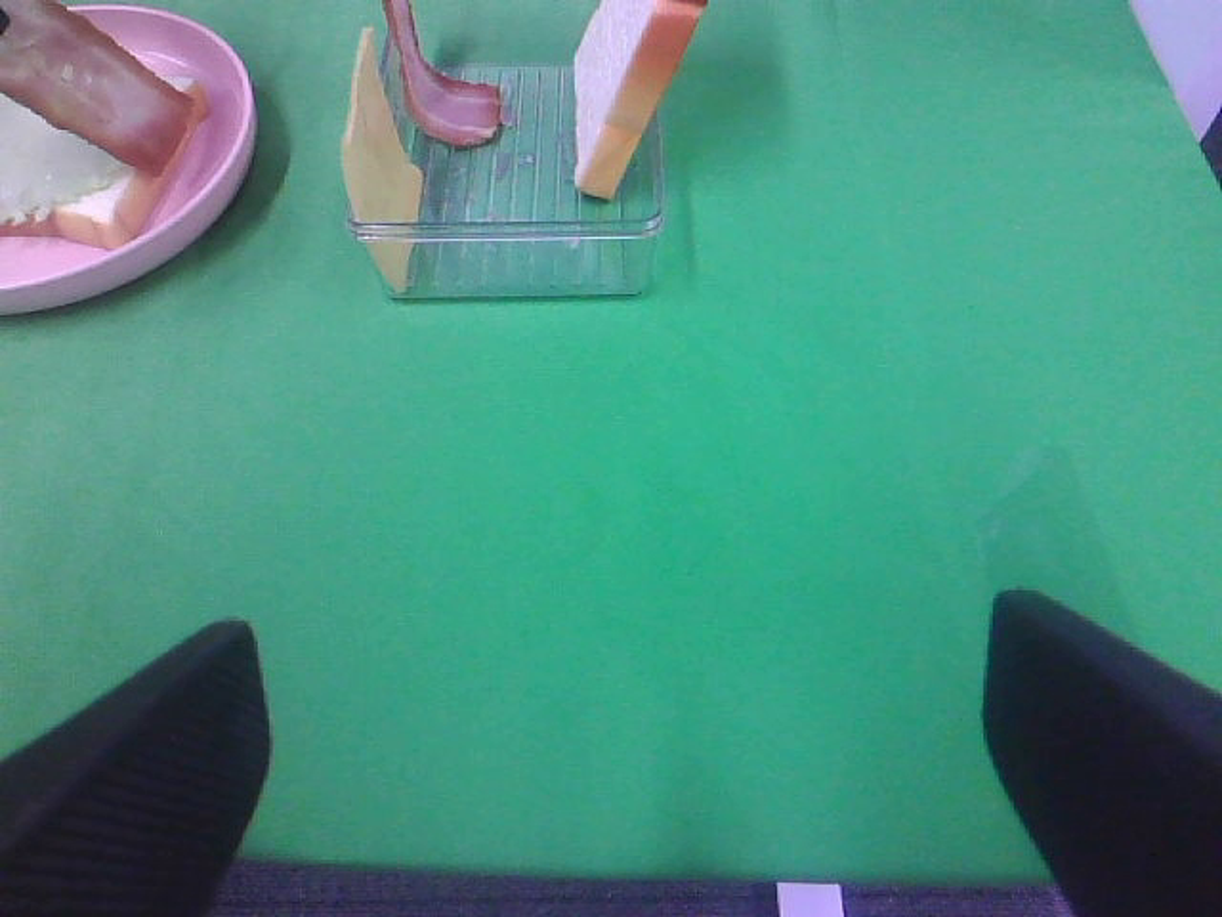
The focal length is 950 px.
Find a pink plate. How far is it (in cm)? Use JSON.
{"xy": [44, 272], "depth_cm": 43.9}
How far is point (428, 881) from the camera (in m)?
0.302
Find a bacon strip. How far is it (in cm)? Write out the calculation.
Pixel: (65, 67)
Opposite edges: (57, 124), (111, 39)
Apparent size = sqrt((111 - 57)^2 + (124 - 39)^2) = 101 px
Physical size ≈ 4.6 cm
Depth = focal length * physical size / apparent size = 950 * 4.6 / 101 = 43.3 cm
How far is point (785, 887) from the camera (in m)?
0.301
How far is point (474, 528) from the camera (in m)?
0.371
